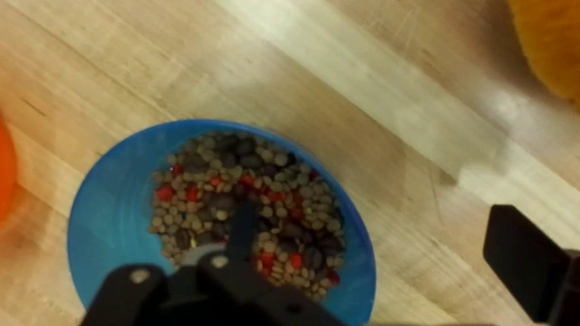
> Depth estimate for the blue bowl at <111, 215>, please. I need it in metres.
0.196 m
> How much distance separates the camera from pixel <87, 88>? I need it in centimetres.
20.9 cm
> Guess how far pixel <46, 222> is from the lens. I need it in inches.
9.2 in
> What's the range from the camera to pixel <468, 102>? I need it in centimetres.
18.3 cm
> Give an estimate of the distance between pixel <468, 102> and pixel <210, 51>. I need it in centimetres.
11.0 cm
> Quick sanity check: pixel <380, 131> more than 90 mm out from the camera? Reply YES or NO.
YES
